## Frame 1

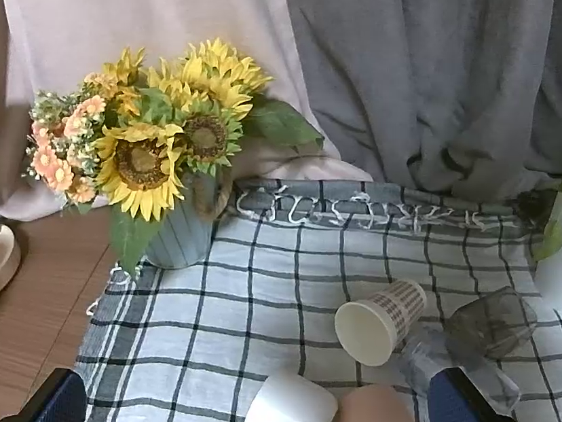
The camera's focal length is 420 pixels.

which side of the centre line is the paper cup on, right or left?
Right

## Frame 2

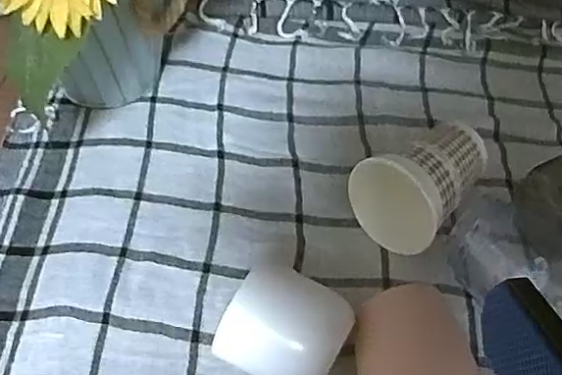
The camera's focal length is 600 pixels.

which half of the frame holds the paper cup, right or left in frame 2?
Right

